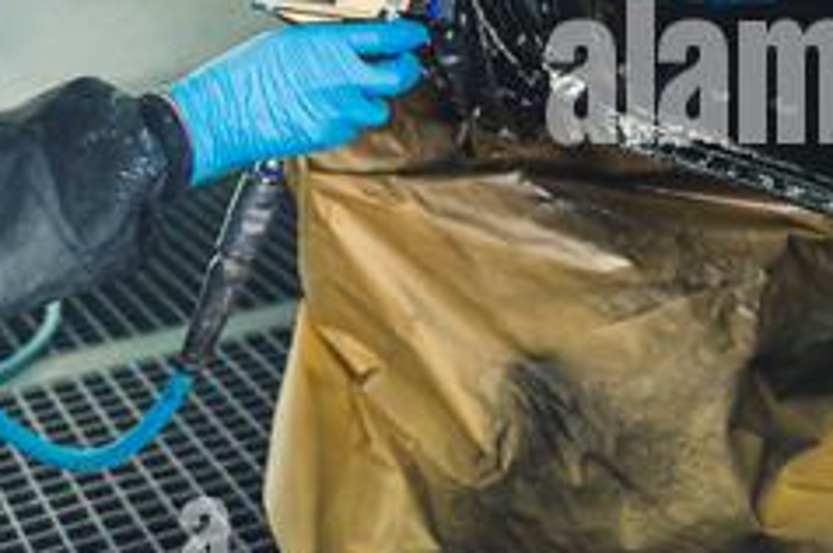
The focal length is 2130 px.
| depth reading for the blue rubber glove seen at column 295, row 92 | 1083 mm |
| depth reading for pixel column 575, row 369 | 1193 mm |
| depth reading for pixel column 796, row 75 | 1036 mm |
| depth reading for pixel column 631, row 530 | 1173 mm |
